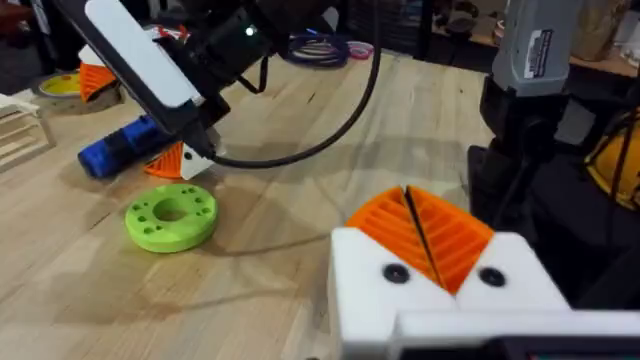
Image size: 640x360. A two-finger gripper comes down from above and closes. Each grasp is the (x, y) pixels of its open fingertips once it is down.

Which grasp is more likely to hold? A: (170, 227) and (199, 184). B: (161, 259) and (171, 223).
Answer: B

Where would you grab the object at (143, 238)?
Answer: [[126, 249], [171, 220]]

